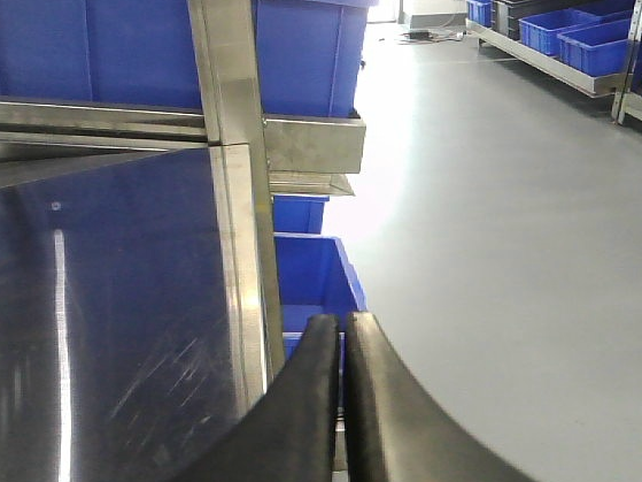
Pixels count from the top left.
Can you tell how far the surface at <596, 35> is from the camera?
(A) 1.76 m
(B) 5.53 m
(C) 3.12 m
(C) 3.12 m
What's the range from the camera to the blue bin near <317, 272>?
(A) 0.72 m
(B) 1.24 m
(B) 1.24 m
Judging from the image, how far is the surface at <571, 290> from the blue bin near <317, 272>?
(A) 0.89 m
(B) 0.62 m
(A) 0.89 m
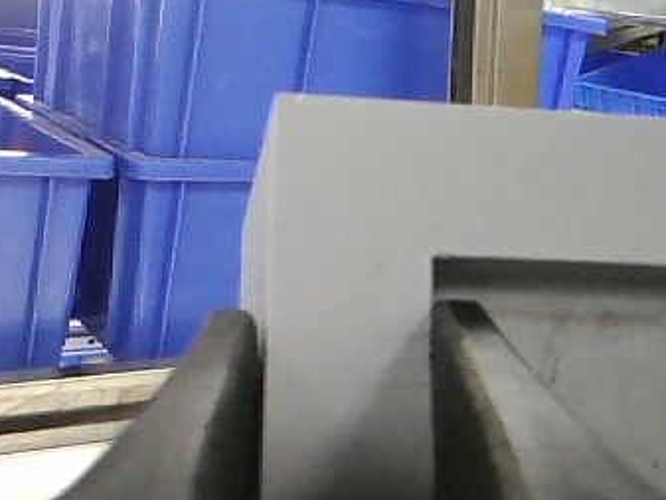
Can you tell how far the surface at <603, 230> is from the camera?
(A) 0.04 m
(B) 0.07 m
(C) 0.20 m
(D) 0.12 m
(D) 0.12 m
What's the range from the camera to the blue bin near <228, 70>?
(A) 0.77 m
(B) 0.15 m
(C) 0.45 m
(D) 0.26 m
(A) 0.77 m
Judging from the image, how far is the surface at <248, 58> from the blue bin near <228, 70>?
0.02 m
